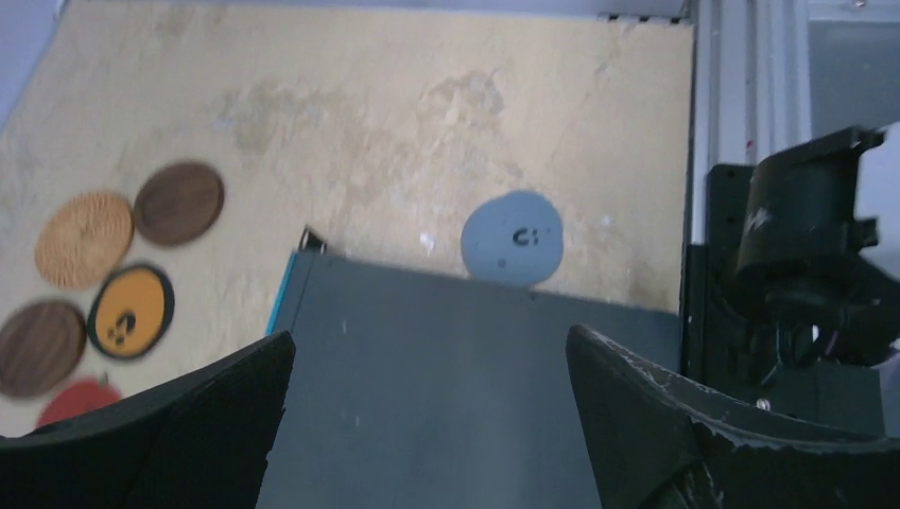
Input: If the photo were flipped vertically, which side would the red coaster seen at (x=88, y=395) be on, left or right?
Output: left
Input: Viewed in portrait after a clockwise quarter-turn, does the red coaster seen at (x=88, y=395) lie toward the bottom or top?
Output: top
